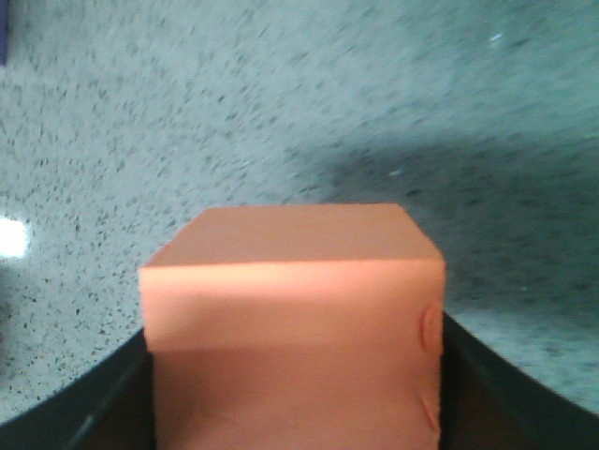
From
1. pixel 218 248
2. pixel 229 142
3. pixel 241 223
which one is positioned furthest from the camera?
pixel 229 142

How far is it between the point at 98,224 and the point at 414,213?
0.152 m

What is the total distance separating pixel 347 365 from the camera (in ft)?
0.300

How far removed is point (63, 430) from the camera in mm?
66

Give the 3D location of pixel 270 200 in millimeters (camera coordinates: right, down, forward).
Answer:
(-12, -6, 209)

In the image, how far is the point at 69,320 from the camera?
9.35 inches

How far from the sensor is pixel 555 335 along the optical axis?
7.26 inches

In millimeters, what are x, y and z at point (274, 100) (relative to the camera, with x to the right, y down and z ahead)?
(-10, -51, 206)

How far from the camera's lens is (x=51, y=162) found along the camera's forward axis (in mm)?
235

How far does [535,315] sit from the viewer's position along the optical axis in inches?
7.32

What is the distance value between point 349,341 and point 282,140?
0.129 m

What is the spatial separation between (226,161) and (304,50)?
6.0 centimetres

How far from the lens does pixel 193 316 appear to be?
0.093 meters

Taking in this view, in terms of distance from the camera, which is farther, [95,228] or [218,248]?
[95,228]

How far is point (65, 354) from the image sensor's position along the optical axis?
23.9cm

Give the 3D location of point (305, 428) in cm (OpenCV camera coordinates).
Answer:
(0.2, 4.4, 9.5)

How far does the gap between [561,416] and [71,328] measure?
23.0 cm

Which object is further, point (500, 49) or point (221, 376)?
point (500, 49)

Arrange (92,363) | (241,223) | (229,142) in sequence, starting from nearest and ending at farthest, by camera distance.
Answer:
(241,223) < (229,142) < (92,363)

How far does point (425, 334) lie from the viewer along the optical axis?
0.300ft

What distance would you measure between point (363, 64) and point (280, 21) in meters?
0.042

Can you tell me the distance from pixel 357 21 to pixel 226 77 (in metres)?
0.063

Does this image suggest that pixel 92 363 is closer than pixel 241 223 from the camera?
No
